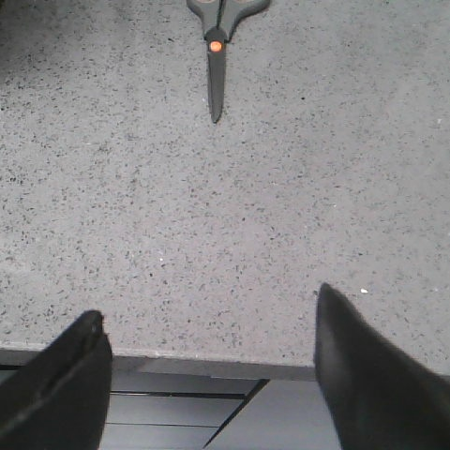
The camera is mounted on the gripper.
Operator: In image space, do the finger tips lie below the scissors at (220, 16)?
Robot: yes
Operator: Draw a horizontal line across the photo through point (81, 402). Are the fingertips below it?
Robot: no
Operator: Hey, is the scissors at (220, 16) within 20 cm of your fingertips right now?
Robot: no
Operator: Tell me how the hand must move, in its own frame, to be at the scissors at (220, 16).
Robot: 0.8 cm to the right, then 9.1 cm up, then 35.5 cm forward
